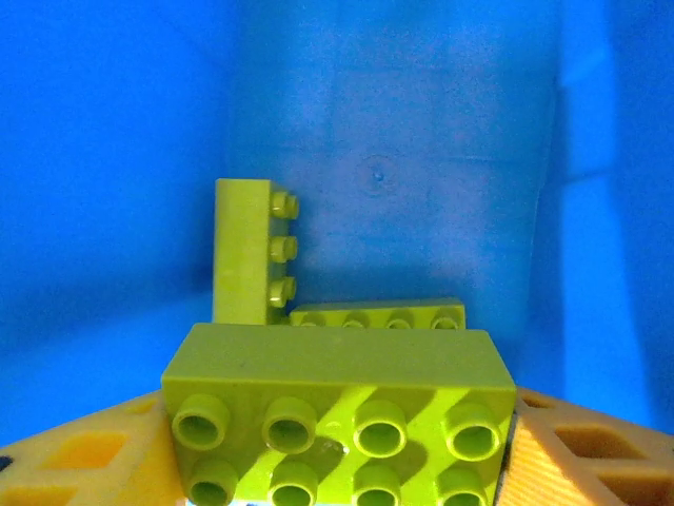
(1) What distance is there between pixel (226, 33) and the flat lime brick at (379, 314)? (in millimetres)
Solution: 121
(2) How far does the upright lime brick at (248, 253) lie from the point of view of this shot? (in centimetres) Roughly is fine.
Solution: 14
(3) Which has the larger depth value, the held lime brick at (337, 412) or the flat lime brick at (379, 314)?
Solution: flat lime brick
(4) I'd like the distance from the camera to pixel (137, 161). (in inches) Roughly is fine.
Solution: 4
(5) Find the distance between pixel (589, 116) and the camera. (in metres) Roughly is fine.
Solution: 0.14
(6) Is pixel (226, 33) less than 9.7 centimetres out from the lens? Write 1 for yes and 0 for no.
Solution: 0
